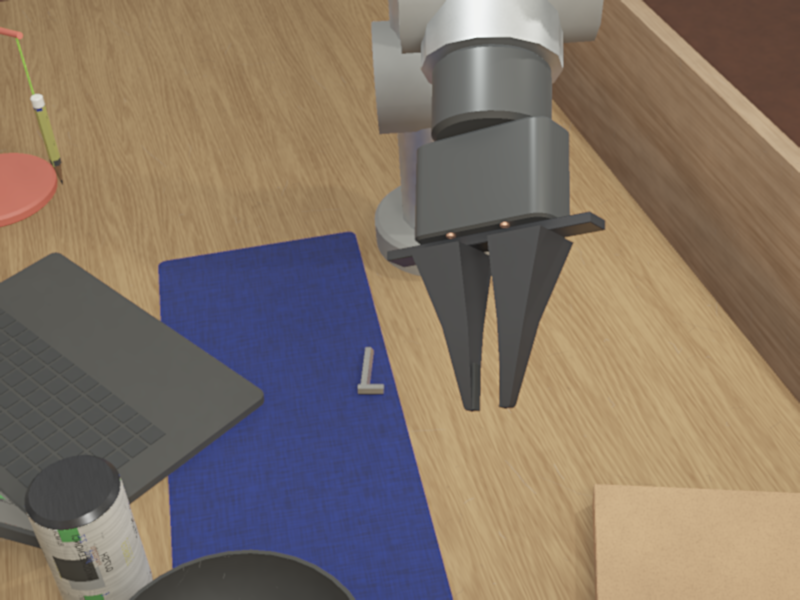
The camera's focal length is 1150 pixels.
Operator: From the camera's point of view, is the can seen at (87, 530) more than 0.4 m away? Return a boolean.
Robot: True
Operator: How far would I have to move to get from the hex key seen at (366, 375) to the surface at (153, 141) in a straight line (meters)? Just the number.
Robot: 0.491
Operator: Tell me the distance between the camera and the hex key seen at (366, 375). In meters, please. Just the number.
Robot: 1.017
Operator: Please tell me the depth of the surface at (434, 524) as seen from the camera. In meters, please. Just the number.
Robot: 0.902
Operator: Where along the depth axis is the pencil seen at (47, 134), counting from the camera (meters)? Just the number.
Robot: 1.089
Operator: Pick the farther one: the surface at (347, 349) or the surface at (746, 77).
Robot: surface at (746, 77)
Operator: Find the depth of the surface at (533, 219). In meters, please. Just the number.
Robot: 0.587
